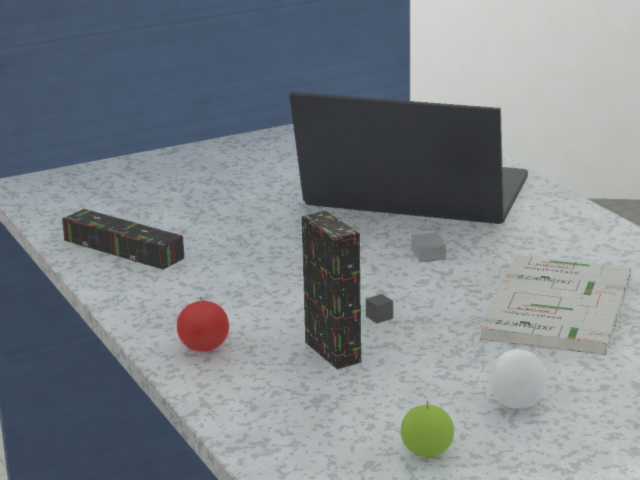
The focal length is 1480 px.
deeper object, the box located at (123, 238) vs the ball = box
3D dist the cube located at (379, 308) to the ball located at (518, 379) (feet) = 1
